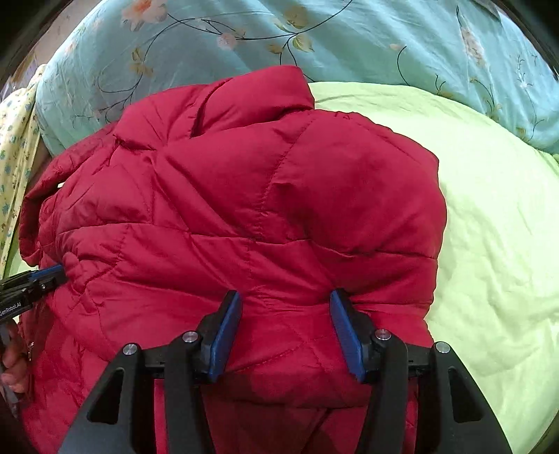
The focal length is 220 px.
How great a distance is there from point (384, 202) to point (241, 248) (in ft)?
0.249

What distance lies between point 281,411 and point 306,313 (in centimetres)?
5.2

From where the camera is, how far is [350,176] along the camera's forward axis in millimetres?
97

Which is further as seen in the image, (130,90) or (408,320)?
(130,90)

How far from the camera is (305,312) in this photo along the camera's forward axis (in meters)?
0.106

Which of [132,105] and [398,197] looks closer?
[398,197]

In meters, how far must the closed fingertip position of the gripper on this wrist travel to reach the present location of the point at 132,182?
0.144

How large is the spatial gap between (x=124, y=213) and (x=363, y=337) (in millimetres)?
162

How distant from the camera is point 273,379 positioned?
79 millimetres

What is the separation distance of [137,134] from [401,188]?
0.262 meters

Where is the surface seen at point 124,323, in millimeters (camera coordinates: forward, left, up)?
(93, 93, -49)

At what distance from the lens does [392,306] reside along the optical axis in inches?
3.72

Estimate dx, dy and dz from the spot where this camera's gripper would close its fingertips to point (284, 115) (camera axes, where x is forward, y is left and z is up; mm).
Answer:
(54, 0, 156)

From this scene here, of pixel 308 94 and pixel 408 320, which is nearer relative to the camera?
pixel 408 320

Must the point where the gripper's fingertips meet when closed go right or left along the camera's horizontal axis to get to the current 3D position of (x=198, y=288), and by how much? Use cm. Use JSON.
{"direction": "left", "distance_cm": 4.9}

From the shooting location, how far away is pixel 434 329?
3.94 inches

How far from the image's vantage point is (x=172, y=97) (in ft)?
0.653

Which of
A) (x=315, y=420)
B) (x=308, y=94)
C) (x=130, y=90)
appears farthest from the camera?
(x=130, y=90)

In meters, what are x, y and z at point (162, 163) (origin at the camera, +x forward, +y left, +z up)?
(0.127, 0.085, 0.053)

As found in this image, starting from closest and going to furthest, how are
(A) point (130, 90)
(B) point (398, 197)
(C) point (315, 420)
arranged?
(C) point (315, 420)
(B) point (398, 197)
(A) point (130, 90)

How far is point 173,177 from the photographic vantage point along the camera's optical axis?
0.121 m

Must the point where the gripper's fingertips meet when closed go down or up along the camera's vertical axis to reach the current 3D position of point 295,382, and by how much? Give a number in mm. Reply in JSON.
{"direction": "down", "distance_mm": 25}

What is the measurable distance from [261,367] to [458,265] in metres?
0.144

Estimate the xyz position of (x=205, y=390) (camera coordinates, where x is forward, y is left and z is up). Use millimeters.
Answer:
(76, 36, -70)

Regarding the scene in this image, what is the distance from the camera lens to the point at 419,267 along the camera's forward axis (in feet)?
0.300

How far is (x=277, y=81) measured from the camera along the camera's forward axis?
0.578 feet

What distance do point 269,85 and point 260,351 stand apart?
22.4 cm
